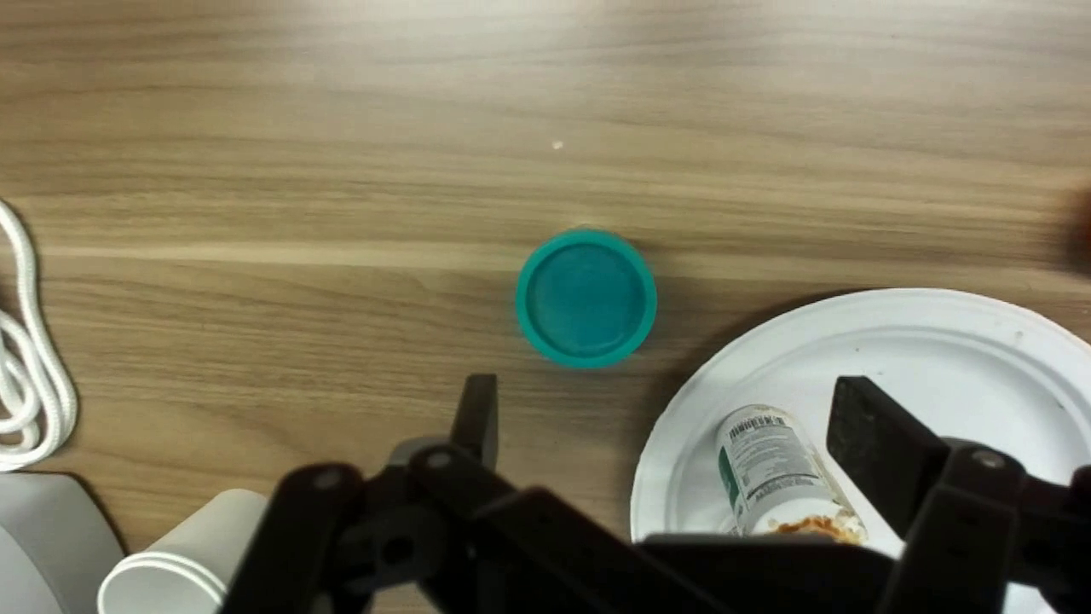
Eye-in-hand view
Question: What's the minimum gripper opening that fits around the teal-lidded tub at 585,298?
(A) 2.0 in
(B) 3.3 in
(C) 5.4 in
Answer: (A)

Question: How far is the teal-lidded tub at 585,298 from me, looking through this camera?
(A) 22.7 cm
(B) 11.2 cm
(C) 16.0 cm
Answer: (A)

